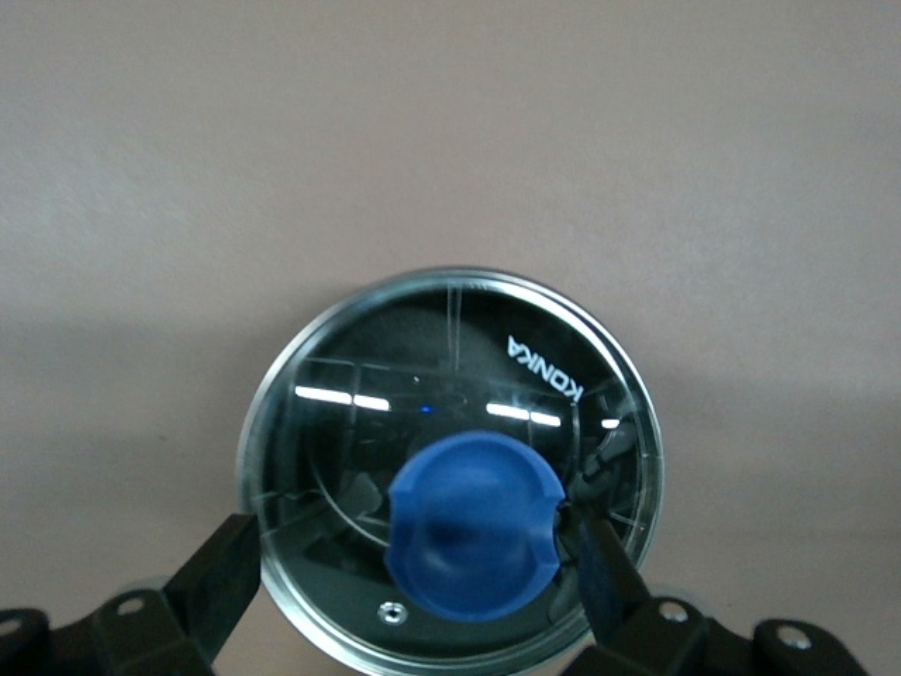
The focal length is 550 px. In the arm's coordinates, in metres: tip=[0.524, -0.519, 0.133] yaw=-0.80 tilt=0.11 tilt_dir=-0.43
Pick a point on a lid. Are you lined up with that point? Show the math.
Lid: pixel (437, 355)
Where the gripper would land: (419, 540)
Error right in the picture ≈ 0.009 m
Error up in the picture ≈ 0.055 m
Picture right, in the arm's axes = (cos(yaw), sin(yaw)) = (cos(-0.80), sin(-0.80)) = (0.697, -0.717)
Picture up, in the arm's axes = (-sin(yaw), cos(yaw)) = (0.717, 0.697)
Move = error right · picture right + error up · picture up = 0.009 · (0.697, -0.717) + 0.055 · (0.717, 0.697) = (0.046, 0.032) m
Target = tip + move = (0.524, -0.519) + (0.046, 0.032) = (0.570, -0.487) m
Length of the move = √(0.046² + 0.032²) = 0.056 m
Lined up (within 0.02 m)? 0.056 ≥ 0.02, so no
